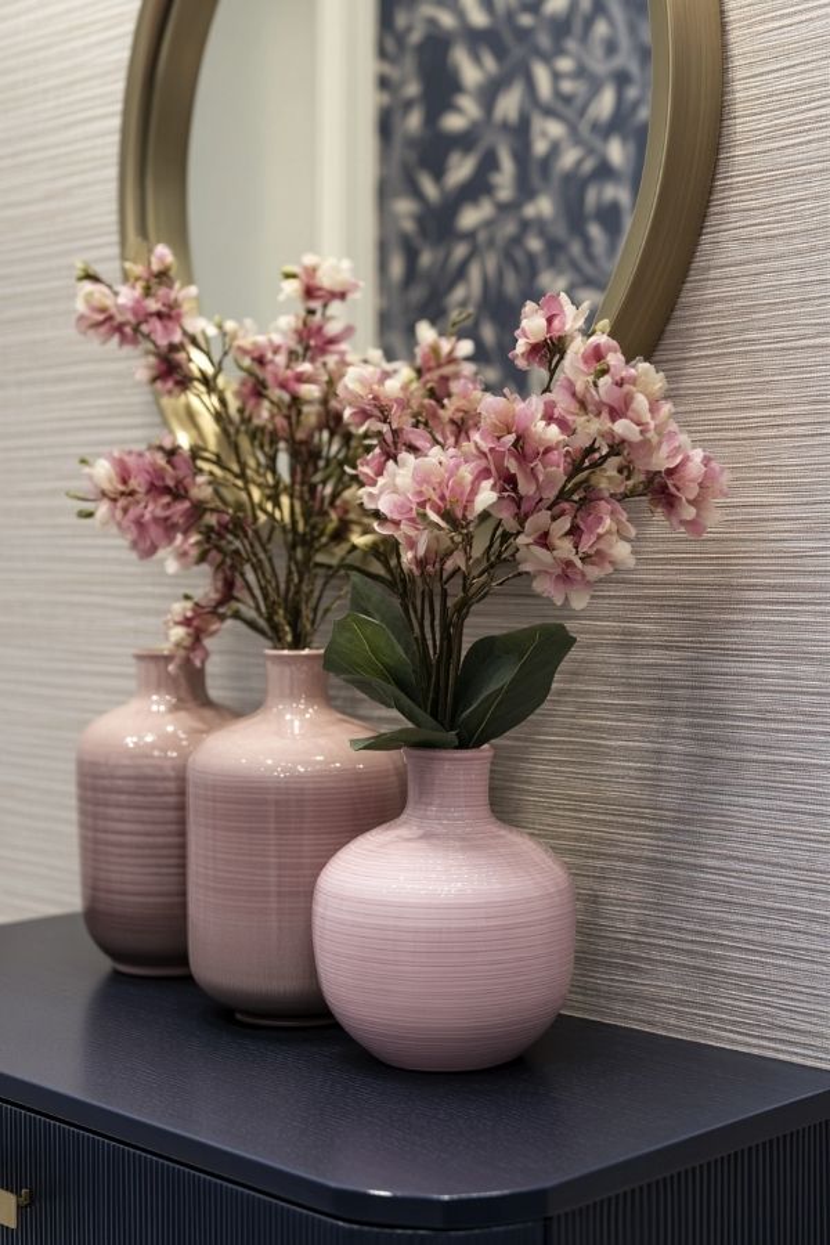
Query: How far does the vase neck @ (x=447, y=785) lie from the point of view of this shot?
Result: 1.67 meters
Query: How far does the pink blossom flower @ (x=430, y=504) lie from the point of view of this shot?
Result: 1.60 meters
Query: How far does the pink ceramic vase @ (x=277, y=840) lie from the point of view of this shot?
Result: 1.78 meters
Query: How far does the green leaf @ (x=506, y=679) lie from the point of view of this shot?
Result: 1.67 meters
Query: How far does pixel (x=554, y=886) lie from the point of view of this shot?
Result: 1.66 meters
Query: How far does the vase base @ (x=284, y=1021) lie from the point of view of this shot?
Result: 1.80 meters
Query: What is the Euclidean distance between the vase base @ (x=284, y=1021) and the pink ceramic vase @ (x=277, y=840)?
Result: 0.14 meters
